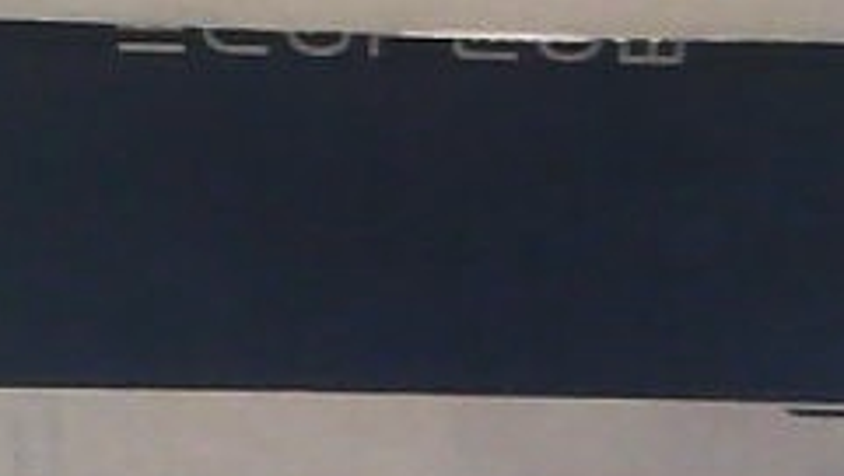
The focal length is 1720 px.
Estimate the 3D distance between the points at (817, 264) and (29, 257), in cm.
12.4
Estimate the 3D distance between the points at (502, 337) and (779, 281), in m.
0.045
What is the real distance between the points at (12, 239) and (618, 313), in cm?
9.7
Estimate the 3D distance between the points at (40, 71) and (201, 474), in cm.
8.1
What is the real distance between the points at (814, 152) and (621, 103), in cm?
3.1
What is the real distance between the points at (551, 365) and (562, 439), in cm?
1.6
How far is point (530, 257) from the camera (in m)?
0.273
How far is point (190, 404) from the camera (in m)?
0.286
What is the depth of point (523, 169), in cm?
26.4
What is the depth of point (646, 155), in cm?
26.2
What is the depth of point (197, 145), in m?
0.261
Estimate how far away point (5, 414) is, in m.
0.286
